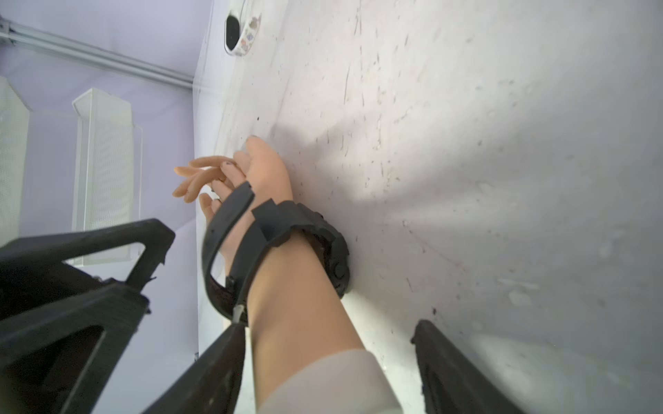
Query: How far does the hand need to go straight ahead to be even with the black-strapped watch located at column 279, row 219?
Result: about 48 millimetres
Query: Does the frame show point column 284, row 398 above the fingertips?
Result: no
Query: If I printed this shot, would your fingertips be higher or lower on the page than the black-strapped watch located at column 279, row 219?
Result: lower
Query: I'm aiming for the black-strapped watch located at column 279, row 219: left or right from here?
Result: left
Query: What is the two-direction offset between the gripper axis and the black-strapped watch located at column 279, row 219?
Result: 27 millimetres left, 23 millimetres up
